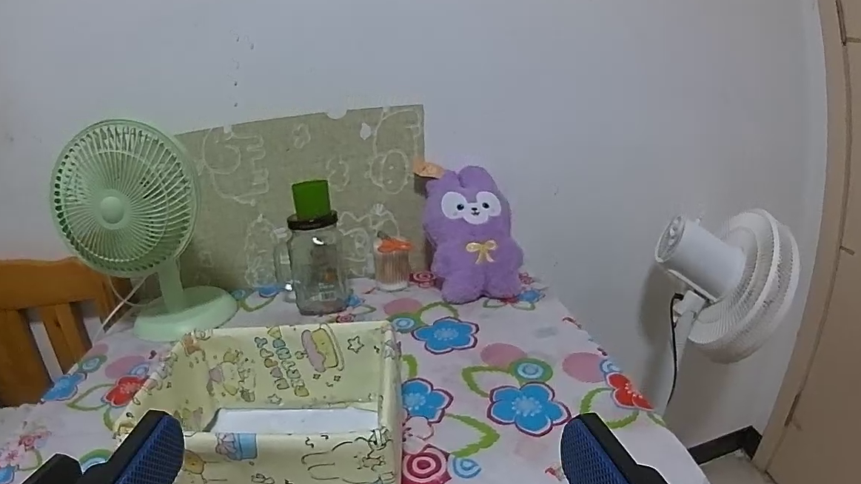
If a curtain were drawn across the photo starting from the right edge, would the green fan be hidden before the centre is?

no

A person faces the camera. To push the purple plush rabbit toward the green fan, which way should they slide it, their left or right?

right

